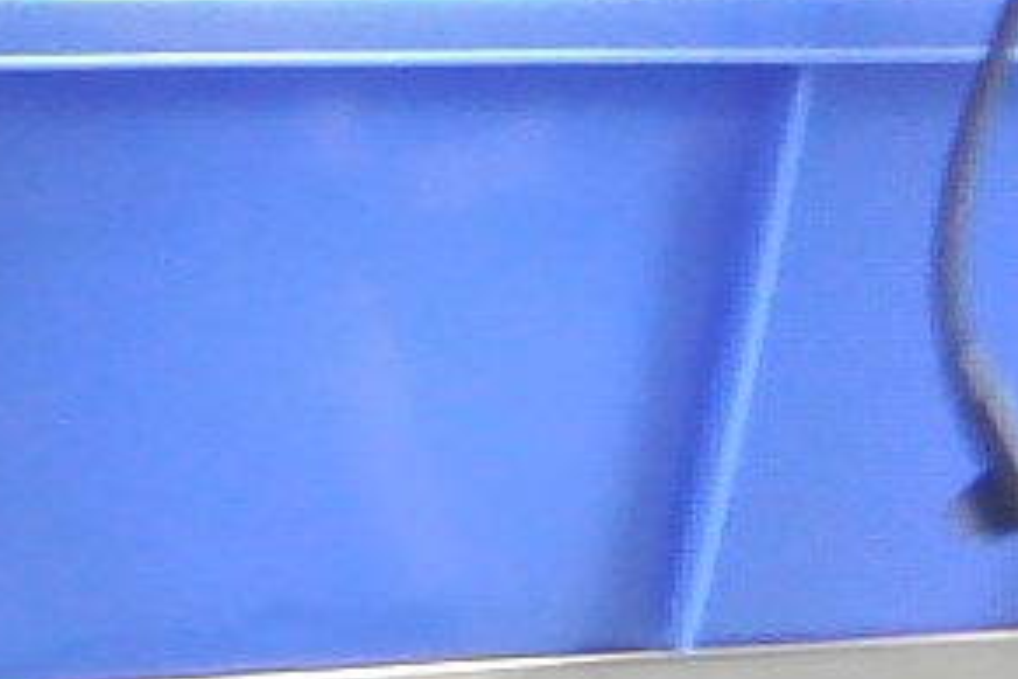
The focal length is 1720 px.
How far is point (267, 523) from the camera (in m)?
0.389
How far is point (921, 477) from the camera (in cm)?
40.2
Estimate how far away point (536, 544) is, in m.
0.396
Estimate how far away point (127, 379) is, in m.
0.365
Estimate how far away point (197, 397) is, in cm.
36.8
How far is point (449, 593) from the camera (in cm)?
40.5
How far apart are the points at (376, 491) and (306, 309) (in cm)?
4.7
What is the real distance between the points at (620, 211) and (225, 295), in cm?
8.4
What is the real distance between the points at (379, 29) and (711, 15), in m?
0.064
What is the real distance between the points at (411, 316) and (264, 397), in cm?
3.6
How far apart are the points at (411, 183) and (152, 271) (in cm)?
5.5
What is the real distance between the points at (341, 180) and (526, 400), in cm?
6.6
